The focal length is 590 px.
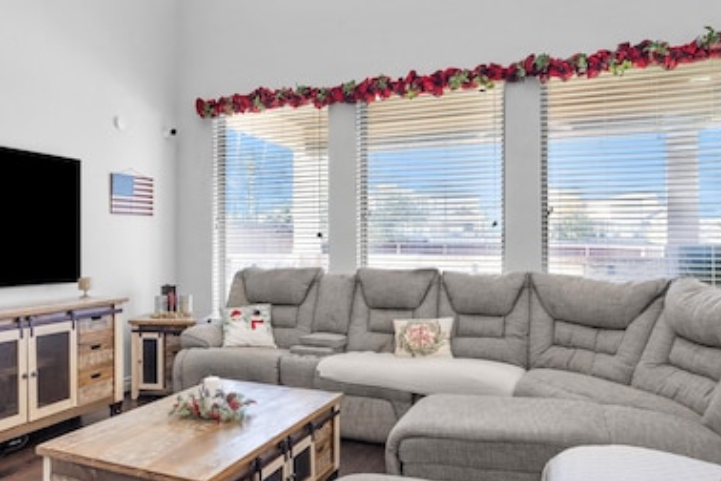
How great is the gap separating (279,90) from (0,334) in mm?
2817

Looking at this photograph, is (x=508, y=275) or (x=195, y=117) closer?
(x=508, y=275)

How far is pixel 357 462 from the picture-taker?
310 cm

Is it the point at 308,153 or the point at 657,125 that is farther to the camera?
the point at 308,153

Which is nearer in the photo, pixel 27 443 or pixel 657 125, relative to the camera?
pixel 27 443

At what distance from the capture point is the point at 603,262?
409 cm

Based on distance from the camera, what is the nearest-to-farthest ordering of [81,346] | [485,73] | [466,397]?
[466,397] → [81,346] → [485,73]

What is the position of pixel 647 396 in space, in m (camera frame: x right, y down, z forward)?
(1.33, 0.74, 2.95)

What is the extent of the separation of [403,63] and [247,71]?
4.38 ft

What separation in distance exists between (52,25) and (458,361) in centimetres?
342

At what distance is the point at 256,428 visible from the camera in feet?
7.20

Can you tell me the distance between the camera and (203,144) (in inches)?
197

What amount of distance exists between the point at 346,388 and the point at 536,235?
1731mm

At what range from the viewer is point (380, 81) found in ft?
14.7

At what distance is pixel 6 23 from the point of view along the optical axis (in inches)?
136

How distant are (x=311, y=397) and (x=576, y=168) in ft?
8.22

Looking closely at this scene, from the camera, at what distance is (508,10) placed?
4290 millimetres

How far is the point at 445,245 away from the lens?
14.5ft

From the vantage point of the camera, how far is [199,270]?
4.99 m

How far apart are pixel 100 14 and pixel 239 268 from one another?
7.32 feet

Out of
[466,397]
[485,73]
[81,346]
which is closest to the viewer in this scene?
[466,397]

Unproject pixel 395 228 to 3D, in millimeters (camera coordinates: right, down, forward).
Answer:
(247, -90, 4553)

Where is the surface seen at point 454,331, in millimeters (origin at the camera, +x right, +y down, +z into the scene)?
(590, 589, 3901)
